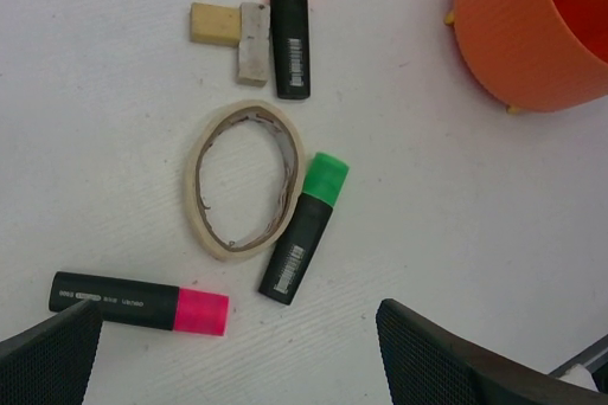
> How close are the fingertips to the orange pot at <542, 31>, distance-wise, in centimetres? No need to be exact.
Approximately 29 cm.
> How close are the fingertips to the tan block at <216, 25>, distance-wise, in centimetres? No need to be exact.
Approximately 23 cm.
